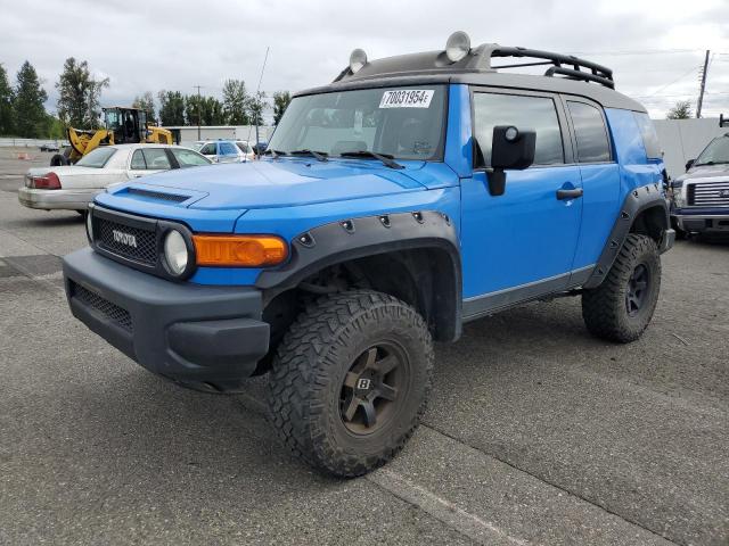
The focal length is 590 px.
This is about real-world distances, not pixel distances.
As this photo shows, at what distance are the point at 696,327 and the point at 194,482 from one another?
4.62 meters

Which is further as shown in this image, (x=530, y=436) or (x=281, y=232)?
(x=530, y=436)

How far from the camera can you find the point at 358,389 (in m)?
2.78

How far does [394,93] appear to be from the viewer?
3.48m

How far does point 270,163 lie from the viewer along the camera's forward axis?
3518mm

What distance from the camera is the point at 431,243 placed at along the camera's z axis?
287cm

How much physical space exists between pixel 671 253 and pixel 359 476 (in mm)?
8431

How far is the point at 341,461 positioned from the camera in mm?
2668

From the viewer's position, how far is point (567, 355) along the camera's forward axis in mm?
4512

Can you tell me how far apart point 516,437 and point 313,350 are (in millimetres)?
1361

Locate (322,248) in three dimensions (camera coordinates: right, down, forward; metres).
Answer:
(-0.18, -0.10, 2.48)

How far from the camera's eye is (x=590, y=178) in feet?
13.2

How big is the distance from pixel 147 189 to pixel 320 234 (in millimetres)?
1093

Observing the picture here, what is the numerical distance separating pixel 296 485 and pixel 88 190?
9.65 meters

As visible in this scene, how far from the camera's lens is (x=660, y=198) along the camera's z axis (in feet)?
15.6

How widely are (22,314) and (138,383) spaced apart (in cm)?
228

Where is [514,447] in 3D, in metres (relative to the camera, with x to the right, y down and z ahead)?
(0.79, 0.92, 3.08)

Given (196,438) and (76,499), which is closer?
(76,499)

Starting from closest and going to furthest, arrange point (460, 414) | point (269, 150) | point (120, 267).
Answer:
1. point (120, 267)
2. point (460, 414)
3. point (269, 150)

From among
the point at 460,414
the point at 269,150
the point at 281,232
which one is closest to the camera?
the point at 281,232

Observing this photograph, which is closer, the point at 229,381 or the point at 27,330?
the point at 229,381

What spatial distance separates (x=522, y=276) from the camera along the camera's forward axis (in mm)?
3627

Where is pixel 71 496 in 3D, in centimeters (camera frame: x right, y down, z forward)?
(-130, 99, 260)
